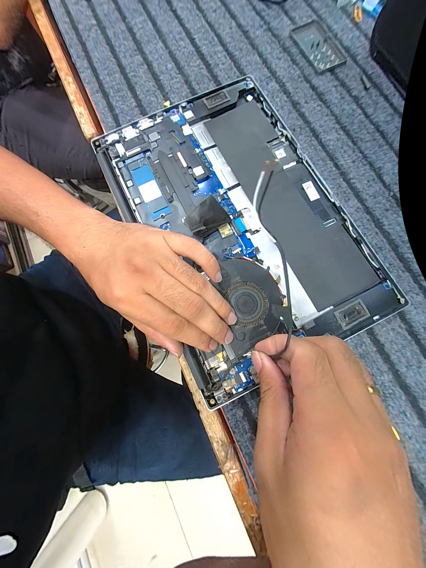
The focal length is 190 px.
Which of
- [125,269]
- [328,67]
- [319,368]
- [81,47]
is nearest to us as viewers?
[319,368]

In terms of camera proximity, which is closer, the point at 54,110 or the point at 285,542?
the point at 285,542

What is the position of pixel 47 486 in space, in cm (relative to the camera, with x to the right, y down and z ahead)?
(-16.0, 19.5, 18.7)

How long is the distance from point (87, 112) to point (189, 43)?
17.3cm

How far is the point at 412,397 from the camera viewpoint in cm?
17.7

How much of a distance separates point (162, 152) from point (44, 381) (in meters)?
0.306

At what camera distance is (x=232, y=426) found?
0.179m

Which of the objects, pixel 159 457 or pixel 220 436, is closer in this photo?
pixel 220 436

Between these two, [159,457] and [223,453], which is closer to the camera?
[223,453]

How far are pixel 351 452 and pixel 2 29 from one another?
635 mm

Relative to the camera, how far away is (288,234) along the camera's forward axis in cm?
20.0

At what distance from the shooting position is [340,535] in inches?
2.84

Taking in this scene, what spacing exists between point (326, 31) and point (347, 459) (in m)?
0.466

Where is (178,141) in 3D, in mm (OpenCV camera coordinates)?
(-40, -166, 225)

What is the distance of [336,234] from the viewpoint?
19.9 cm

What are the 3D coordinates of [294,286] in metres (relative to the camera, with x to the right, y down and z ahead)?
(0.081, 0.003, 0.192)

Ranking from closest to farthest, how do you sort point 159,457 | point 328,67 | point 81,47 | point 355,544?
point 355,544
point 328,67
point 81,47
point 159,457

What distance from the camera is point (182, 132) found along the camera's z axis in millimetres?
228

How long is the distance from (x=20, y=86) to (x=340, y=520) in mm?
884

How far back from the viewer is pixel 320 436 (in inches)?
3.34

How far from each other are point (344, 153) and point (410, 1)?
159mm

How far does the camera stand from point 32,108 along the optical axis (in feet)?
1.584

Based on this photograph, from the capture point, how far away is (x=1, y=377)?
0.638ft
